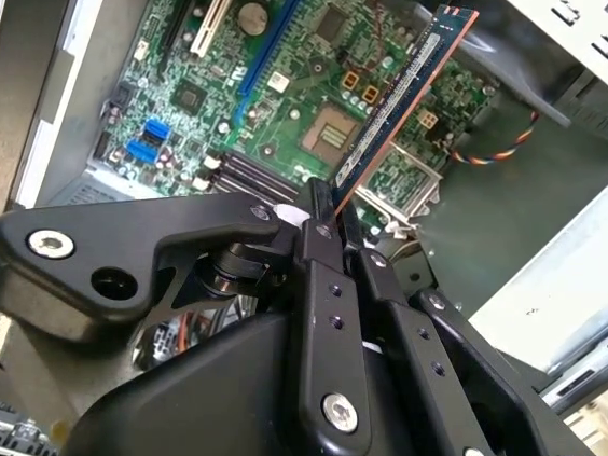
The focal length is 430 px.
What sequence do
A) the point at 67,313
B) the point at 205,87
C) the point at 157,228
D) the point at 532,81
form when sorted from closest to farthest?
the point at 67,313 → the point at 157,228 → the point at 532,81 → the point at 205,87

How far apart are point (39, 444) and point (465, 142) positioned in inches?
15.43

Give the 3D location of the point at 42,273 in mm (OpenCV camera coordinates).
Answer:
(-38, 7, 62)

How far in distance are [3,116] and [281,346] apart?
0.166 metres

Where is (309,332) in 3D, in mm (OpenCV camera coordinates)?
(1, 19, 76)

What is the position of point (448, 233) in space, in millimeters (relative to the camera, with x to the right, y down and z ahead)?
(105, 4, 308)

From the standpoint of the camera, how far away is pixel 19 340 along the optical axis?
66 millimetres

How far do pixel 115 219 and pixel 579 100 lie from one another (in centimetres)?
20.2

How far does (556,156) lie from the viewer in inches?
9.65

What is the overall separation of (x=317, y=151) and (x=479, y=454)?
0.970ft

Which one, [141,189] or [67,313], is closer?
[67,313]

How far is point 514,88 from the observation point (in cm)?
18.1

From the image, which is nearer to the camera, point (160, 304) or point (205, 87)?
point (160, 304)

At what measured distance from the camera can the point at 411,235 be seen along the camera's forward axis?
1.263 feet

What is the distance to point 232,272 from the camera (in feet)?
0.345

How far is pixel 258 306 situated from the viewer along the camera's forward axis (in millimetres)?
110

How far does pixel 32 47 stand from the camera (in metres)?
0.160

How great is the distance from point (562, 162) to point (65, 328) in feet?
0.852

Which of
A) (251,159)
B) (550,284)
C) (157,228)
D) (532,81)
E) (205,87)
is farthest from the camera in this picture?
(251,159)

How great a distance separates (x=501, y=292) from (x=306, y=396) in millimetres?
211

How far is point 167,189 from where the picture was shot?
0.361 m

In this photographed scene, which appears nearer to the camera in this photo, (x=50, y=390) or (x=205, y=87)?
(x=50, y=390)

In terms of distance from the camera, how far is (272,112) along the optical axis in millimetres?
330
